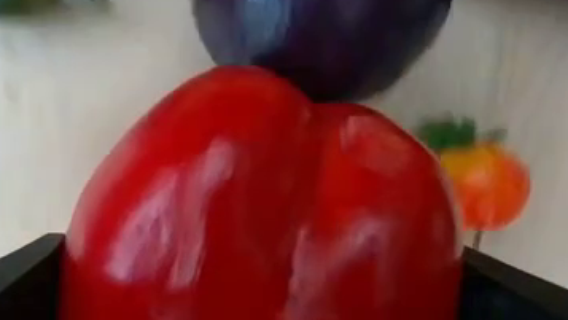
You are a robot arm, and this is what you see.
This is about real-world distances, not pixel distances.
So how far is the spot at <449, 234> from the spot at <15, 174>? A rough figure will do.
About 15 cm
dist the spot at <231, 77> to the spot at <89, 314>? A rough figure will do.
About 5 cm
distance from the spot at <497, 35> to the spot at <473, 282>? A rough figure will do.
About 12 cm
